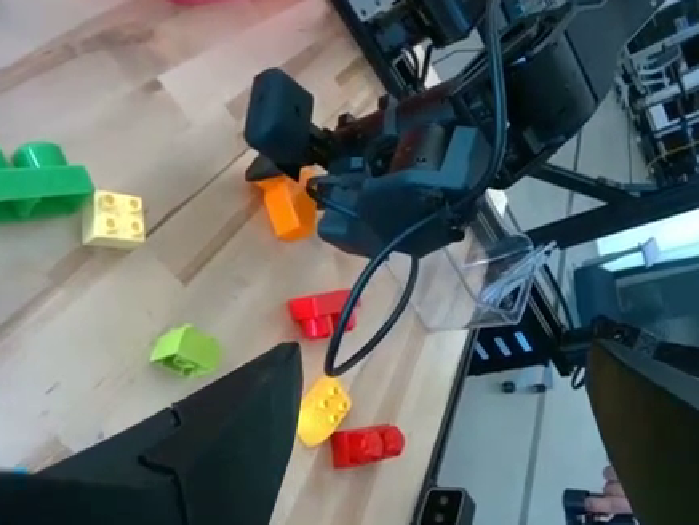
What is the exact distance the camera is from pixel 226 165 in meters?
0.459

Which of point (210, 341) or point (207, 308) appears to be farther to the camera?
point (207, 308)

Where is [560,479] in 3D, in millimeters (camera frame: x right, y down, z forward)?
(1135, 1167, 2657)

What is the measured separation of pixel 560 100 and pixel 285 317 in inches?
11.09

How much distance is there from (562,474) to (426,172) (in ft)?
9.545

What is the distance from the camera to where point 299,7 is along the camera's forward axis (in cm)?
60.6

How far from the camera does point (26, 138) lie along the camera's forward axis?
0.344 m

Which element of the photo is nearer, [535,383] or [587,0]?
[587,0]

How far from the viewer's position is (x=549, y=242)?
75.7 centimetres

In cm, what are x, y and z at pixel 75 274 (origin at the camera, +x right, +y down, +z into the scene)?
(-17.0, 0.8, 34.2)

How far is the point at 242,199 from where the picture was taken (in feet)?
1.511

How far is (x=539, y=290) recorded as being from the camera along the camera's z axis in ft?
2.862

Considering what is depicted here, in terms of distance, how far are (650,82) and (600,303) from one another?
329.4 cm

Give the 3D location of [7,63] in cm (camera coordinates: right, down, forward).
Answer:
(-21.4, -12.5, 34.9)

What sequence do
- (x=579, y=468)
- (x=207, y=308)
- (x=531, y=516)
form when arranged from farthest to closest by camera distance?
1. (x=579, y=468)
2. (x=531, y=516)
3. (x=207, y=308)

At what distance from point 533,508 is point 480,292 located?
2080 millimetres

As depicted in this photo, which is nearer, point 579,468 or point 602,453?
point 579,468

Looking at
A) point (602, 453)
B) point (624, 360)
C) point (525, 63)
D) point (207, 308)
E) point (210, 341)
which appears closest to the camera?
point (624, 360)

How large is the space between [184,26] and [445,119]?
27.9 cm

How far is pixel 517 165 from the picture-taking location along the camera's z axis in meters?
0.329

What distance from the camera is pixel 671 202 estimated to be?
0.643 meters

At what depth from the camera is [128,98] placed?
406 millimetres

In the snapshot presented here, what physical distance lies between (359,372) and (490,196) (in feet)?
1.550
